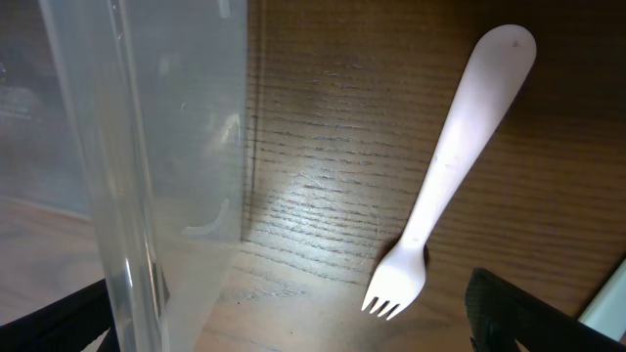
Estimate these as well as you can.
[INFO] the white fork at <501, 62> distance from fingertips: 4.2 inches
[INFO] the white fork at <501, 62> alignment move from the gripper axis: right by 2.8 inches / up by 2.4 inches
